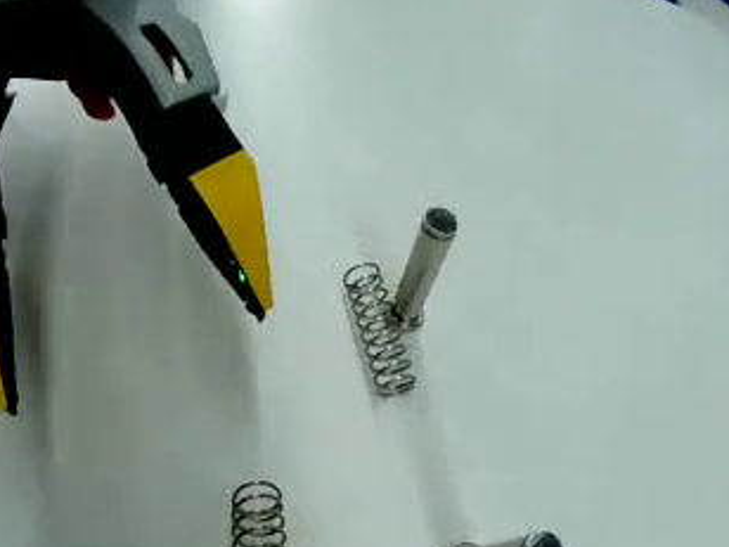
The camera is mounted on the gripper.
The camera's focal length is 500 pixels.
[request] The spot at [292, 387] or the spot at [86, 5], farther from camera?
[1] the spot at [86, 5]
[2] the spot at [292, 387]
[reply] 2
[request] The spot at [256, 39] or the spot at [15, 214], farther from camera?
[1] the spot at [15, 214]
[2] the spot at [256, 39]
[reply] 2
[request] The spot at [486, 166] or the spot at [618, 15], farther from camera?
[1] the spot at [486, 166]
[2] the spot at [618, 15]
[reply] 2
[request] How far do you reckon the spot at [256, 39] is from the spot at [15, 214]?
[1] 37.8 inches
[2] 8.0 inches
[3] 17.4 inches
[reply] 2
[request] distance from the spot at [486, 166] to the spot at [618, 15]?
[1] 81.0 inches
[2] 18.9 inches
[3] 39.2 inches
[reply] 2
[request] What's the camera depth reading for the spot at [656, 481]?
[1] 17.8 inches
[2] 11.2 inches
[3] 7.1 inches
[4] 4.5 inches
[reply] 3
